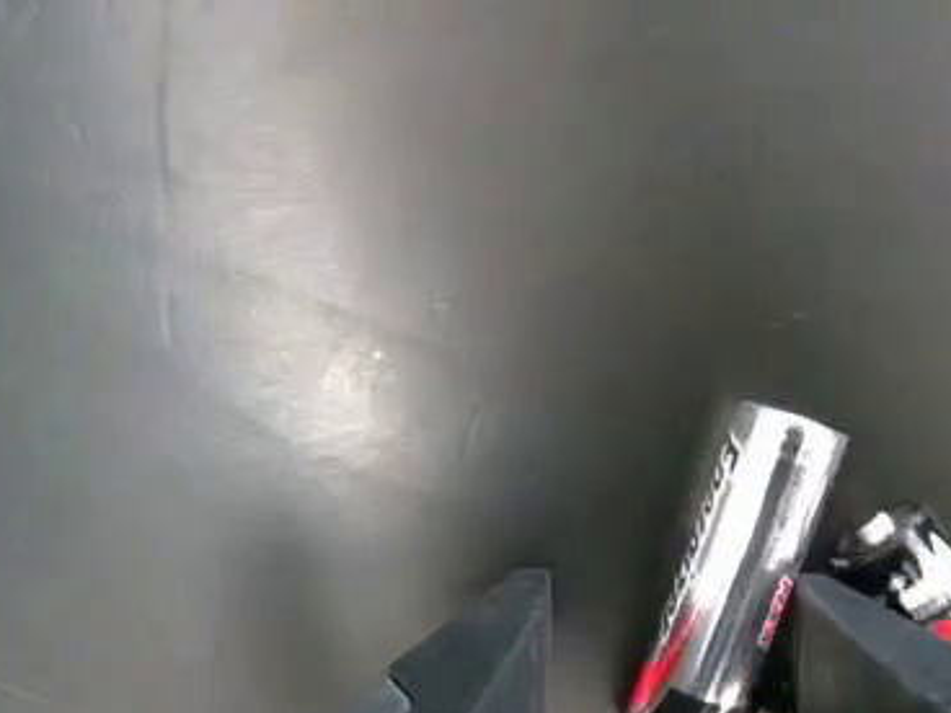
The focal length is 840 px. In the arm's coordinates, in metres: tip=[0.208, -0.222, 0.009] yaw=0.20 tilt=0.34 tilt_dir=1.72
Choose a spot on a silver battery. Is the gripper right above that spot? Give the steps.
Silver battery: at (730, 592)
Where the gripper would land: (671, 619)
Error right in the picture ≈ 0.007 m
Error up in the picture ≈ 0.004 m
Picture right, in the arm's axes = (cos(yaw), sin(yaw)) = (cos(0.20), sin(0.20)) = (0.980, 0.199)
Picture up, in the arm's axes = (-sin(yaw), cos(yaw)) = (-0.199, 0.980)
Move = error right × picture right + error up × picture up = 0.007 × (0.980, 0.199) + 0.004 × (-0.199, 0.980) = (0.006, 0.005) m
Target = tip + move = (0.208, -0.222) + (0.006, 0.005) = (0.214, -0.217) m
Distance to move = √(0.006² + 0.005²) = 0.008 m
Lined up (within 0.02 m)? 0.008 < 0.02, so yes
